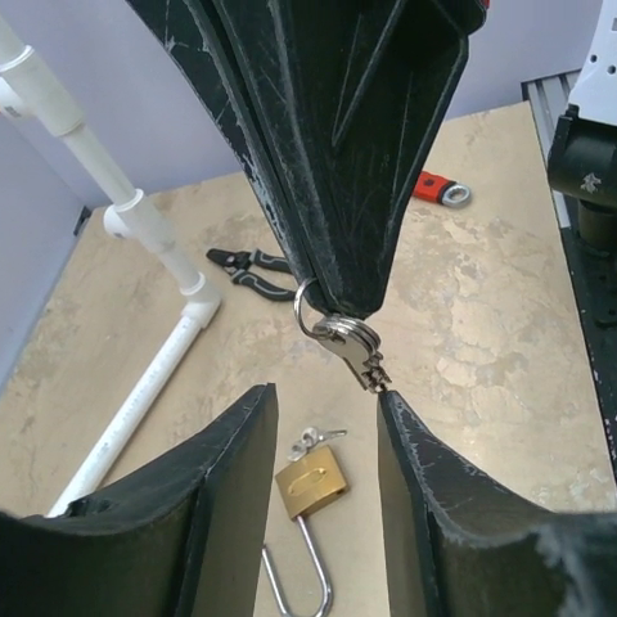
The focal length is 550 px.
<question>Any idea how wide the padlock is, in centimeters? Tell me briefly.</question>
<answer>It measures about 5.6 cm.</answer>
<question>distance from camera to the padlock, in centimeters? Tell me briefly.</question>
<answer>Somewhere near 47.3 cm.</answer>
